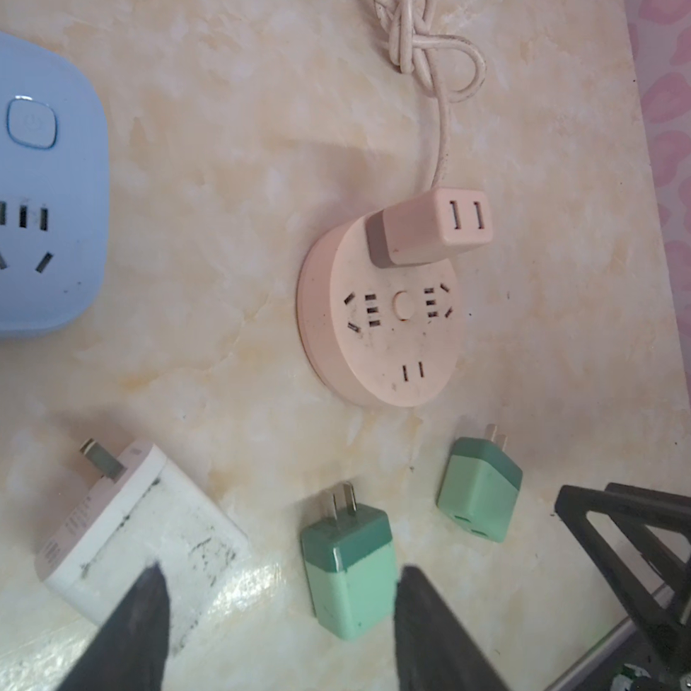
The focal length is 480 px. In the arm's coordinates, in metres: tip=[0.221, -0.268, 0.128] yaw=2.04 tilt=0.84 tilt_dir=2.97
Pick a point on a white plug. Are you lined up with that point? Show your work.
White plug: at (132, 531)
Where the gripper would land, going straight down: (141, 515)
Error right in the picture ≈ -0.004 m
Error up in the picture ≈ -0.005 m
Picture right, in the arm's axes = (cos(yaw), sin(yaw)) = (cos(2.04), sin(2.04)) = (-0.452, 0.892)
Picture up, in the arm's axes = (-sin(yaw), cos(yaw)) = (-0.892, -0.452)
Move = error right × picture right + error up × picture up = -0.004 × (-0.452, 0.892) + (-0.005) × (-0.892, -0.452) = (0.006, -0.001) m
Goal = tip + move = (0.221, -0.268) + (0.006, -0.001) = (0.227, -0.269) m
Length of the move = √(0.006² + (-0.001)²) = 0.006 m
Lined up (within 0.02 m)? 0.006 < 0.02, so yes
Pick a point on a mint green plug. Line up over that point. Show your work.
Mint green plug: at (348, 572)
Where the gripper would land, going straight down: (141, 515)
Error right in the picture ≈ 0.098 m
Error up in the picture ≈ -0.035 m
Picture right, in the arm's axes = (cos(yaw), sin(yaw)) = (cos(2.04), sin(2.04)) = (-0.452, 0.892)
Picture up, in the arm's axes = (-sin(yaw), cos(yaw)) = (-0.892, -0.452)
Move = error right × picture right + error up × picture up = 0.098 × (-0.452, 0.892) + (-0.035) × (-0.892, -0.452) = (-0.013, 0.103) m
Goal = tip + move = (0.221, -0.268) + (-0.013, 0.103) = (0.208, -0.165) m
Length of the move = √((-0.013)² + 0.103²) = 0.104 m
Lined up already (within 0.02 m)? 0.104 ≥ 0.02, so no
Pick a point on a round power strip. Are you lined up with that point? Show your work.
Round power strip: at (382, 333)
Where the gripper would land, going straight down: (141, 515)
Error right in the picture ≈ 0.119 m
Error up in the picture ≈ 0.070 m
Picture right, in the arm's axes = (cos(yaw), sin(yaw)) = (cos(2.04), sin(2.04)) = (-0.452, 0.892)
Picture up, in the arm's axes = (-sin(yaw), cos(yaw)) = (-0.892, -0.452)
Move = error right × picture right + error up × picture up = 0.119 × (-0.452, 0.892) + 0.070 × (-0.892, -0.452) = (-0.116, 0.075) m
Goal = tip + move = (0.221, -0.268) + (-0.116, 0.075) = (0.105, -0.193) m
Length of the move = √((-0.116)² + 0.075²) = 0.138 m
Lined up (within 0.02 m)? 0.138 ≥ 0.02, so no
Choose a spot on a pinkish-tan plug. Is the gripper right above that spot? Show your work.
Pinkish-tan plug: at (433, 227)
Where the gripper would land, going straight down: (141, 515)
Error right in the picture ≈ 0.112 m
Error up in the picture ≈ 0.108 m
Picture right, in the arm's axes = (cos(yaw), sin(yaw)) = (cos(2.04), sin(2.04)) = (-0.452, 0.892)
Picture up, in the arm's axes = (-sin(yaw), cos(yaw)) = (-0.892, -0.452)
Move = error right × picture right + error up × picture up = 0.112 × (-0.452, 0.892) + 0.108 × (-0.892, -0.452) = (-0.147, 0.051) m
Goal = tip + move = (0.221, -0.268) + (-0.147, 0.051) = (0.074, -0.217) m
Length of the move = √((-0.147)² + 0.051²) = 0.156 m
Lined up (within 0.02 m)? 0.156 ≥ 0.02, so no
